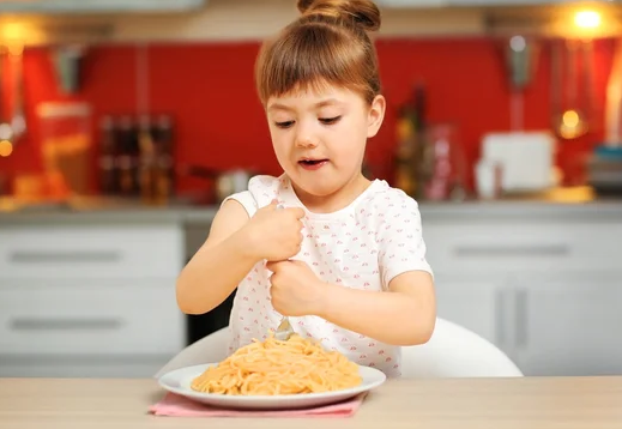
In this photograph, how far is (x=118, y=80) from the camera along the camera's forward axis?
3809 mm

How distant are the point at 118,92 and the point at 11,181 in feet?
1.58

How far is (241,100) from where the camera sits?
12.4ft

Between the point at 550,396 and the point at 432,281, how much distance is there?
0.26 metres

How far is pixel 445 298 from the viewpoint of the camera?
124 inches

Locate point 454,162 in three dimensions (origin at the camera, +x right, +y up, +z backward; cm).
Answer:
(47, 17, -365)

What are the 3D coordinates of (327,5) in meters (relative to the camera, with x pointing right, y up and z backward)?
(0.02, 0.30, -1.56)

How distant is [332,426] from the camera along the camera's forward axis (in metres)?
1.03

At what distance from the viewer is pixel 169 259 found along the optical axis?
3188 millimetres

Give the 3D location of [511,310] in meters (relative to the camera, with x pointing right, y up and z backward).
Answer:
(0.57, -0.27, -3.15)

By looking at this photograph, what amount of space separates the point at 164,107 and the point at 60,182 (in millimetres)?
438

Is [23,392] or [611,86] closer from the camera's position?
[23,392]

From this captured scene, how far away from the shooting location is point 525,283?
314 cm

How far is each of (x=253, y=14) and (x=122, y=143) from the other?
62 cm

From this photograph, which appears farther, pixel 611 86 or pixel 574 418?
pixel 611 86

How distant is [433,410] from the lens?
3.57ft

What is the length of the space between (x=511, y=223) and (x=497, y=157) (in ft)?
1.44

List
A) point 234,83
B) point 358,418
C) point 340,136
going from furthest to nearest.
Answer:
point 234,83
point 340,136
point 358,418

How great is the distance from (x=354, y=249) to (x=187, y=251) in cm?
171

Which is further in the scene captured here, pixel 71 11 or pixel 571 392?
pixel 71 11

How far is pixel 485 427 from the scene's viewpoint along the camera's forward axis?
102 cm

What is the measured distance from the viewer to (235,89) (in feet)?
12.4

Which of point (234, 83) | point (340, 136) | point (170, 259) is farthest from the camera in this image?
point (234, 83)
